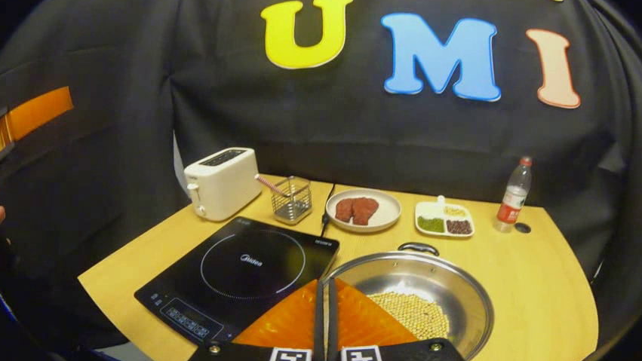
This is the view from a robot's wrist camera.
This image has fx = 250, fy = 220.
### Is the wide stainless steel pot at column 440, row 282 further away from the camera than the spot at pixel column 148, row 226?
No

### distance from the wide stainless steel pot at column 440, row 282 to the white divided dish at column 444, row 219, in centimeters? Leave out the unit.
28.5

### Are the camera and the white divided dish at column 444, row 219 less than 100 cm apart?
Yes

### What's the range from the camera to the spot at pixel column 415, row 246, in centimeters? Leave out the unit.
43.2

